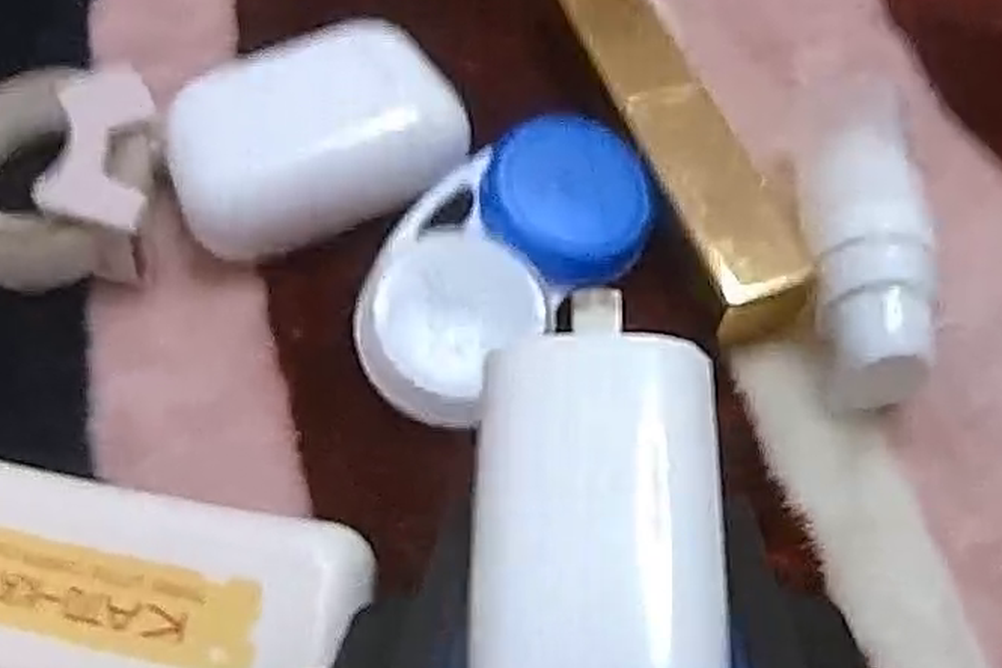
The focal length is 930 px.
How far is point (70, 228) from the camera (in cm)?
13.6
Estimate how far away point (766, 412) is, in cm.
15.3
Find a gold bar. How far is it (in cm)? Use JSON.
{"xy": [746, 239], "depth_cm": 15.7}
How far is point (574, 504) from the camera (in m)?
0.10
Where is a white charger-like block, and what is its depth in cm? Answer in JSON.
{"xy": [595, 614], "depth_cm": 9.2}
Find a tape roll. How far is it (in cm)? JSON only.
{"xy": [26, 252], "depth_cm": 13.5}
